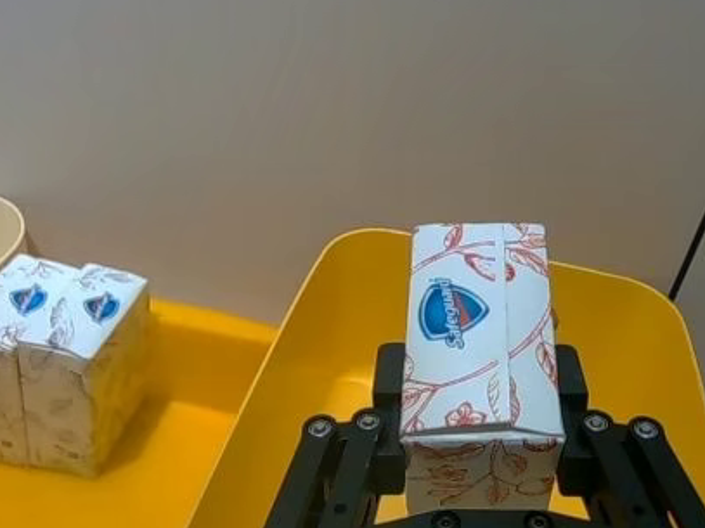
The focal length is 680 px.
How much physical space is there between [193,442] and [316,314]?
4.34 inches

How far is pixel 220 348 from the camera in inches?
15.68

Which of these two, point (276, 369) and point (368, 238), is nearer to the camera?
point (276, 369)

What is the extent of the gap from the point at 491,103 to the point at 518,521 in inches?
9.82

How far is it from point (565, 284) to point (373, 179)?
126 mm

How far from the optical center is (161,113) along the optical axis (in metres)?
0.389

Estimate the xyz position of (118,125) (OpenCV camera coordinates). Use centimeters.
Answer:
(-13.2, -7.9, 40.2)

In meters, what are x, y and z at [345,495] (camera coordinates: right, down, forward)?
(-0.001, 0.046, 0.139)

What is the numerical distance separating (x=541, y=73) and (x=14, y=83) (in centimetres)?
29.4

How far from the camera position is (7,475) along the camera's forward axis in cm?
39.1

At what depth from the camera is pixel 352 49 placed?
1.099ft

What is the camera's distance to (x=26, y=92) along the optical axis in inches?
15.99

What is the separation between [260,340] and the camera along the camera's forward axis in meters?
0.389

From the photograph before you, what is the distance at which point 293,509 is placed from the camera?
0.445 feet

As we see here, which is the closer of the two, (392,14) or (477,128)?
(392,14)

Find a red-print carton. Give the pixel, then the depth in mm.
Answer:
(477,338), 153 mm

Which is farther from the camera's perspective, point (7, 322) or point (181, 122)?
point (181, 122)

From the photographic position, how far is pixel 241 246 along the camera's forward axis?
0.433 meters
